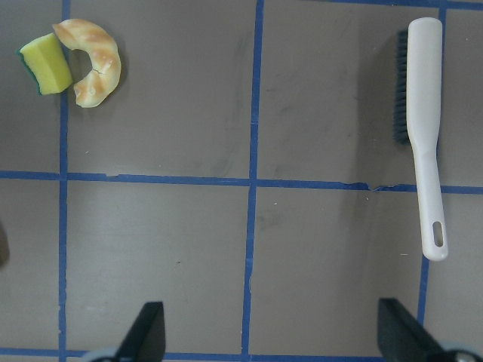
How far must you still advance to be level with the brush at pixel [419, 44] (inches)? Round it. 10 inches
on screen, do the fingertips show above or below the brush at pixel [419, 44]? Below
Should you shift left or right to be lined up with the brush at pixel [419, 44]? Right
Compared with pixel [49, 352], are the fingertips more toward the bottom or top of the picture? Top
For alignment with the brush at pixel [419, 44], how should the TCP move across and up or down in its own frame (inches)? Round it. Right 7 inches and up 8 inches
